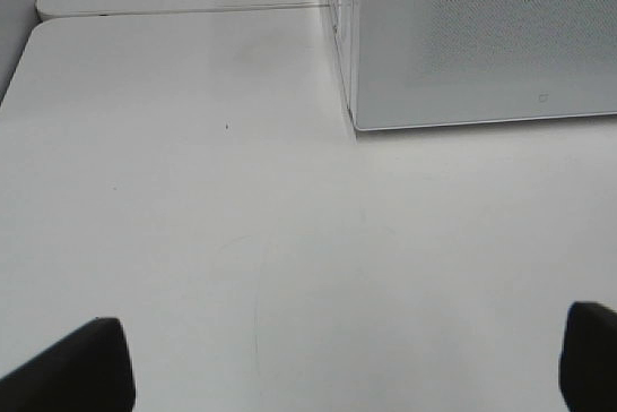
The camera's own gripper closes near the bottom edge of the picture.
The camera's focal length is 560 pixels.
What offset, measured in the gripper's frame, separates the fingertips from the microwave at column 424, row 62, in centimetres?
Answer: 7.0 right; 5.0 up; 39.7 forward
